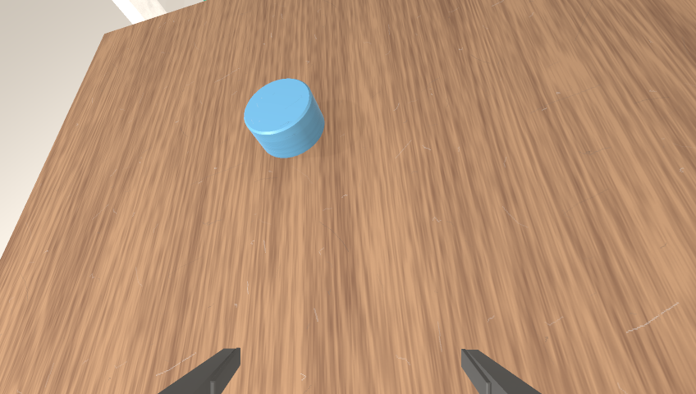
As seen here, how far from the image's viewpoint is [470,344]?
0.568 feet

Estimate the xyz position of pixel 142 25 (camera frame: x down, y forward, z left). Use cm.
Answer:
(-19.4, 42.1, 23.2)

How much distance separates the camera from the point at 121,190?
0.293 m

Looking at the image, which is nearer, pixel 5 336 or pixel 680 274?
pixel 680 274

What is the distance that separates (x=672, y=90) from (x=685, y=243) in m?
0.093

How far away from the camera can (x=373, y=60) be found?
0.942 ft

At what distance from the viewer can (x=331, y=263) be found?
0.698ft

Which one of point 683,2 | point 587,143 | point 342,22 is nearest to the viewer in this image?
point 587,143

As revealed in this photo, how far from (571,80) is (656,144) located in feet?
0.198

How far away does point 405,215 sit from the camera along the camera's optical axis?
215 mm

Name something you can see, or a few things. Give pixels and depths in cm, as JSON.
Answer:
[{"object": "cylinder", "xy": [285, 117], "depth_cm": 24.0}]

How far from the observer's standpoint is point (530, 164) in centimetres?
20.9

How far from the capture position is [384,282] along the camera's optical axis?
7.83 inches

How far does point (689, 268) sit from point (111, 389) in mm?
299

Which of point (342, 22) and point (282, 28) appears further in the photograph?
point (282, 28)

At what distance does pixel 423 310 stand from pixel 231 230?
13.2 cm

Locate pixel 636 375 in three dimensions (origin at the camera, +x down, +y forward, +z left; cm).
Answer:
(7.2, 15.1, -11.7)

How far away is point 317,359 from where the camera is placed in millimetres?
189
